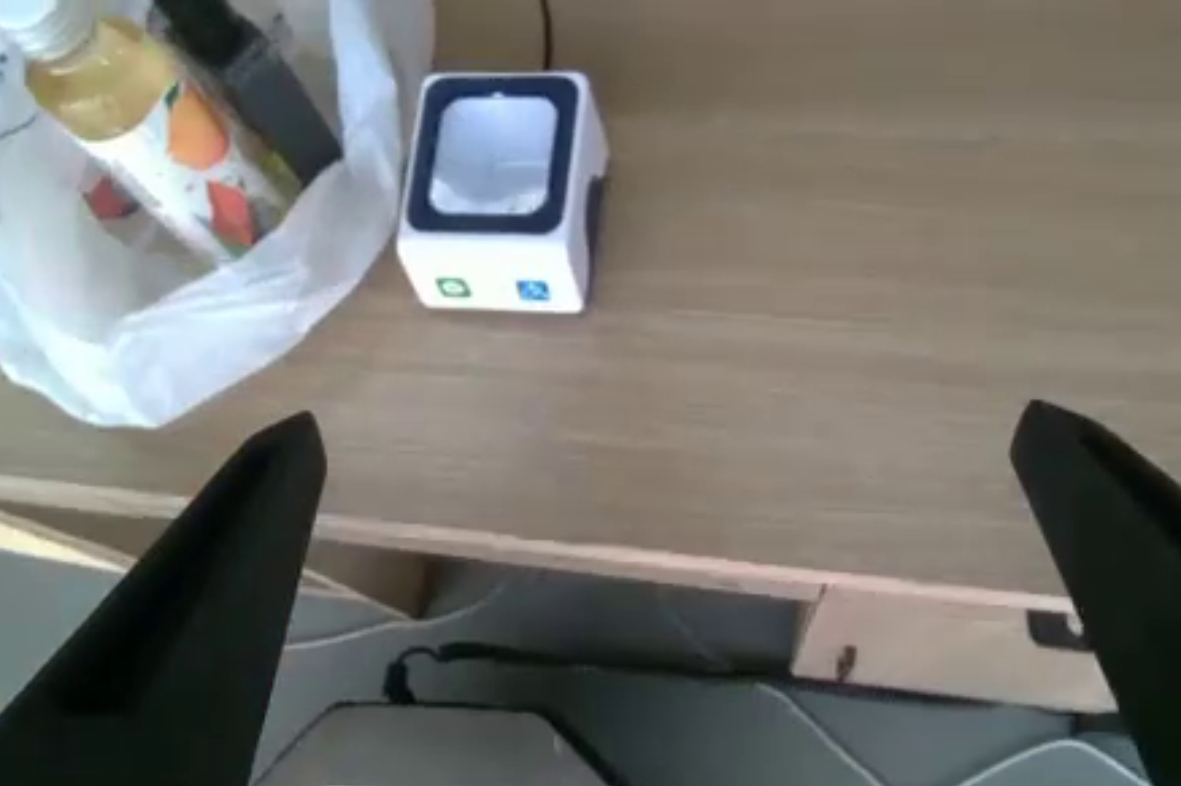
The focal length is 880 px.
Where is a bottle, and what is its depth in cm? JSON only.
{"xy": [106, 79], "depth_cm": 40.2}
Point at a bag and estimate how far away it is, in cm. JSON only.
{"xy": [125, 328], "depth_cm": 42.5}
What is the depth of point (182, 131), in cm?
43.8
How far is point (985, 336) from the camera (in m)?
0.430
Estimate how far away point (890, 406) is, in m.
0.425
